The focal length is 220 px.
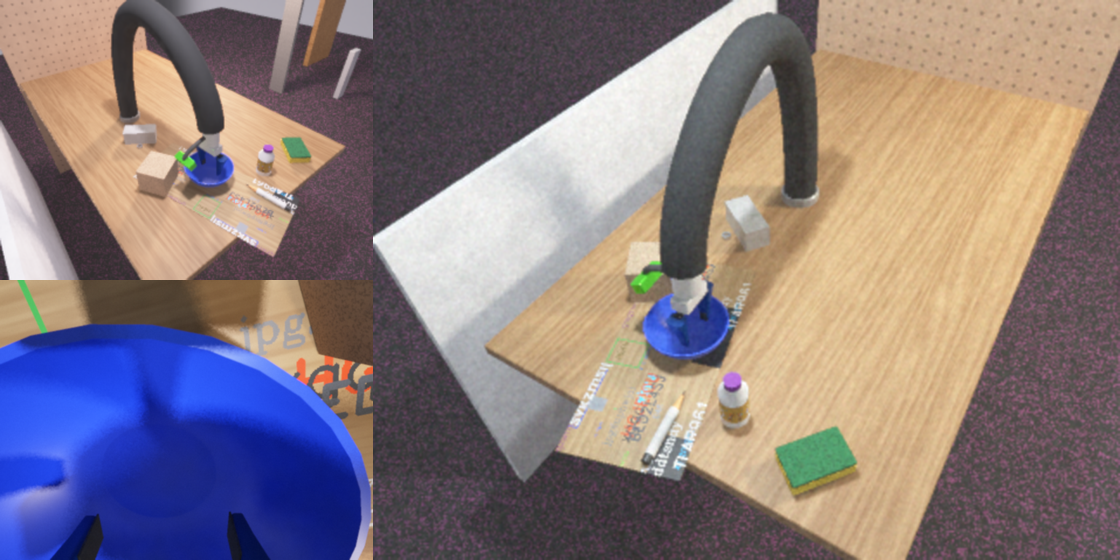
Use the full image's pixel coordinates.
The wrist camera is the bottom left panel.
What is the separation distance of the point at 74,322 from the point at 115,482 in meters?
0.08

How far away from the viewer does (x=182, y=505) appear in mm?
133

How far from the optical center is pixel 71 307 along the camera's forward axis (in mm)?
93

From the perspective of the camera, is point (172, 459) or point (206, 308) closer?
point (206, 308)

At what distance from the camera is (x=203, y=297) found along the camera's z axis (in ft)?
0.30

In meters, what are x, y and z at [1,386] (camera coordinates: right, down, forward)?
(-0.053, -0.009, 0.062)

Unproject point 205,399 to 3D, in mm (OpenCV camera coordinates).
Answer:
(8, -9, 93)

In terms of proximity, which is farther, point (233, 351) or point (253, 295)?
point (253, 295)

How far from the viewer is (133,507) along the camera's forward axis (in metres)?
0.13

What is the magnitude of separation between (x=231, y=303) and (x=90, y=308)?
60 mm

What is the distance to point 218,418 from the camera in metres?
0.10

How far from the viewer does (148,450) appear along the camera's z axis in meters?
0.12

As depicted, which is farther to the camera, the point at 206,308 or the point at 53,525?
the point at 53,525

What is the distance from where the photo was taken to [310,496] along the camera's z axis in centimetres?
9.2

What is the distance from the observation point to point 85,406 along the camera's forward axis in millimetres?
95

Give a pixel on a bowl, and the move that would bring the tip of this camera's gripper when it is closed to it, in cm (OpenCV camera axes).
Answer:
(169,450), offset (0.2, -3.6, 0.8)

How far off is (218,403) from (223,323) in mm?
36

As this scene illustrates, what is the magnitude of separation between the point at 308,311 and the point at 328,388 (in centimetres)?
3.9
